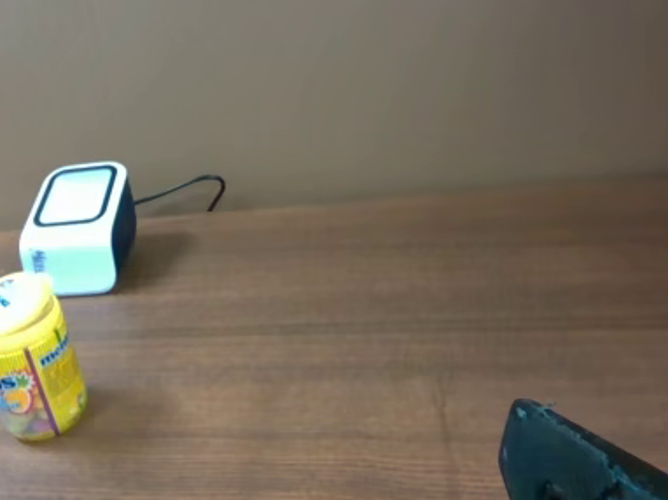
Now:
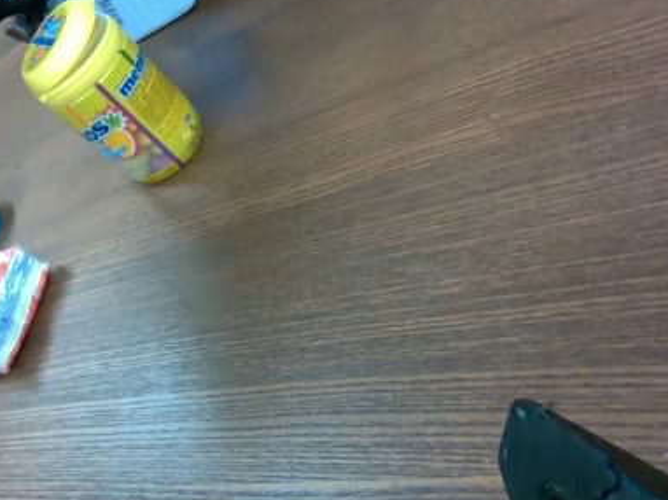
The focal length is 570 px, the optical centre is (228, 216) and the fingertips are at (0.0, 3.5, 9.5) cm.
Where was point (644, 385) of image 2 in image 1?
out of view
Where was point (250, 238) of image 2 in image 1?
out of view
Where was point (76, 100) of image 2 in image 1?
[1, 355]
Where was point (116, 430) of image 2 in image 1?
out of view
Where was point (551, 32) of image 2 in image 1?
[360, 442]
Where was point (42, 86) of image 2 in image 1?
out of view
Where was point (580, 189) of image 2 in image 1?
out of view
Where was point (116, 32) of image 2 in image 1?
[57, 313]
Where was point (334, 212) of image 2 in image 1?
out of view
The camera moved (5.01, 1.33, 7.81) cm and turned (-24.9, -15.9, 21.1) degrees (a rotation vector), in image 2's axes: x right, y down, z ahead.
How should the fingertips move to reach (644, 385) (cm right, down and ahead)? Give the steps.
Same point in image 1: out of view, so can't triangulate
Estimated depth ≈ 14.5 cm
Right of the camera ≈ 10.7 cm
Down from the camera ≈ 4.4 cm
Offset = (right, down, depth) - fingertips = (10.7, 4.4, 14.5) - (0.0, 3.5, 9.5) = (10.7, 0.9, 5.0) cm
If I closed now, would that point be between the fingertips? no
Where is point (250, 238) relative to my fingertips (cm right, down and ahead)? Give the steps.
Same point in image 1: out of view, so can't triangulate
Estimated depth ≈ 26.2 cm
Right of the camera = (x - centre x) * depth / focal length = (250 - 228) * 26.2 / 570 = 1.0 cm
Down from the camera = (y - centre y) * depth / focal length = (238 - 216) * 26.2 / 570 = 1.0 cm
Offset = (right, down, depth) - fingertips = (1.0, 1.0, 26.2) - (0.0, 3.5, 9.5) = (1.0, -2.5, 16.7) cm
If I closed now, would that point be between the fingertips? no
